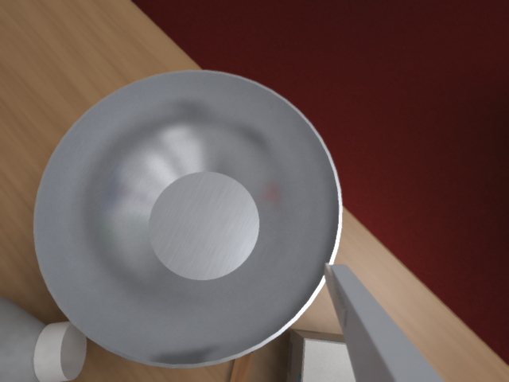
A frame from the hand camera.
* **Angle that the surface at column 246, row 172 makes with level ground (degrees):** 34 degrees
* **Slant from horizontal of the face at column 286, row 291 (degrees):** 60 degrees
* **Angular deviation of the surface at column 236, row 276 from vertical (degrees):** 56 degrees
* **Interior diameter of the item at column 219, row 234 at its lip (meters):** 0.158 metres
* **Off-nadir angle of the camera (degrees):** 17 degrees
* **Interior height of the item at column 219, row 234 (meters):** 0.063 metres
